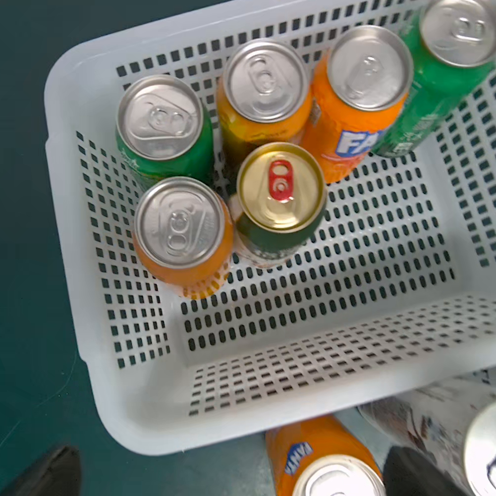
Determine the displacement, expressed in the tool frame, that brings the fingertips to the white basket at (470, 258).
right 21.0 centimeters / down 3.0 centimeters / forward 20.6 centimeters
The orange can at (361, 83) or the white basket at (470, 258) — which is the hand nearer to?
the orange can
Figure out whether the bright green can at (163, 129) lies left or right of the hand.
left
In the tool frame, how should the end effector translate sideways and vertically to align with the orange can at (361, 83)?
right 8.0 centimeters / up 9.5 centimeters
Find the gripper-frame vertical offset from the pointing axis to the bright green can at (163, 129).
up 7.2 centimeters
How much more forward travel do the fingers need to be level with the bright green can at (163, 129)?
~16.1 centimeters
